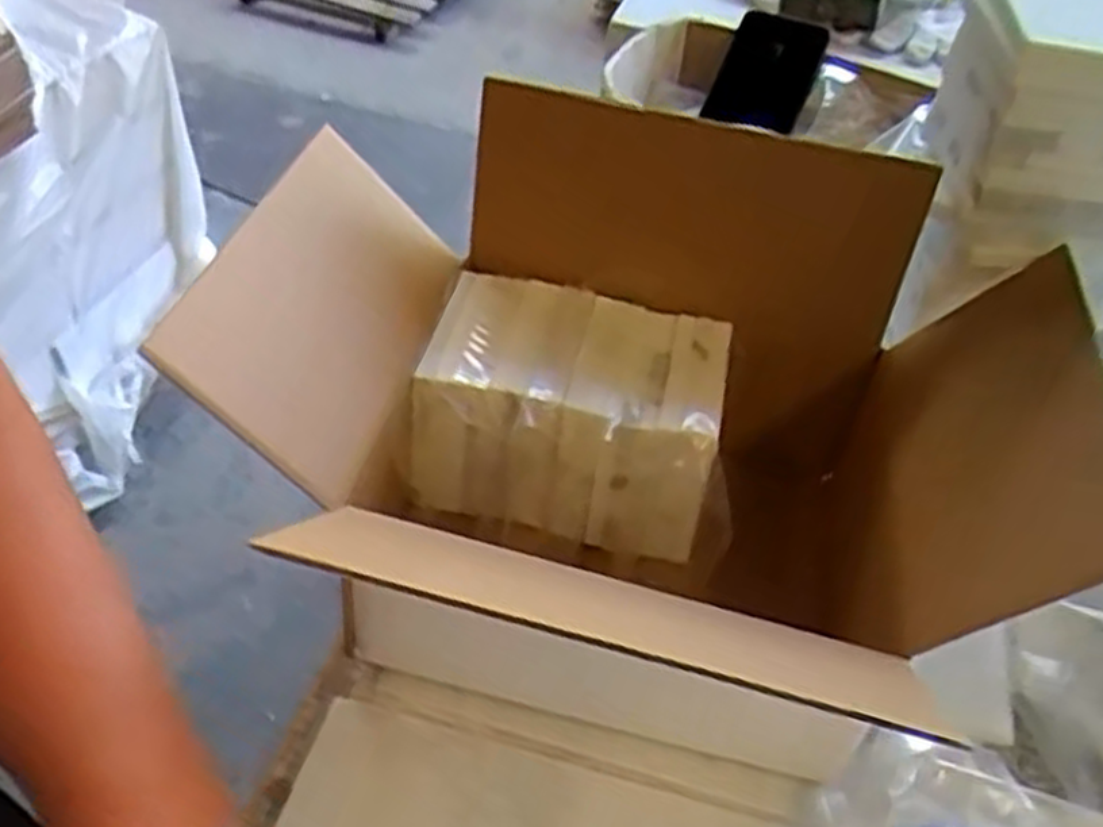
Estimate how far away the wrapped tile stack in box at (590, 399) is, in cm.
57.3
